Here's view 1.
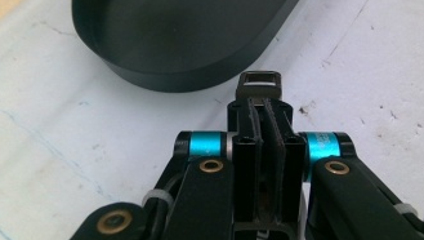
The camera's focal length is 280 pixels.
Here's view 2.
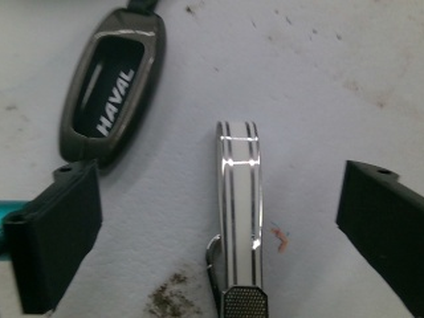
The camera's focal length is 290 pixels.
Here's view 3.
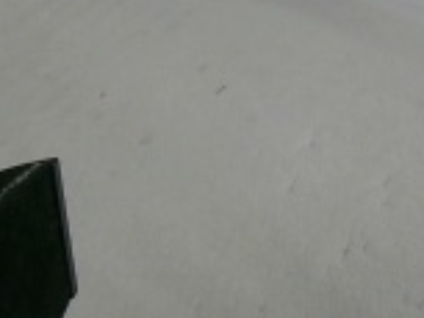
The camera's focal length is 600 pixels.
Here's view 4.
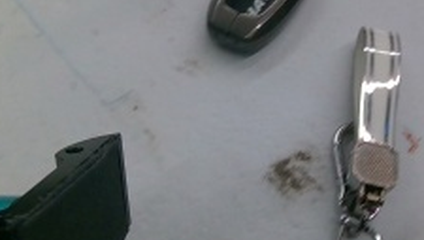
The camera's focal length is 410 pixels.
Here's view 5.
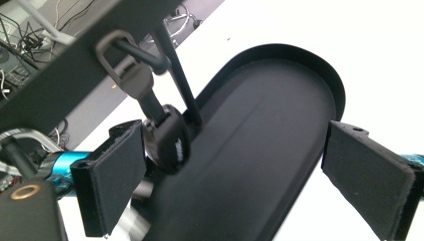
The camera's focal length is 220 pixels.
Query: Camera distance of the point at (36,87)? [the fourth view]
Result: 20 cm
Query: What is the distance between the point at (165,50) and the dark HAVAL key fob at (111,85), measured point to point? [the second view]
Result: 3 cm
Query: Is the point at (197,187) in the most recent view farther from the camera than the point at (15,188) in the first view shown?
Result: yes
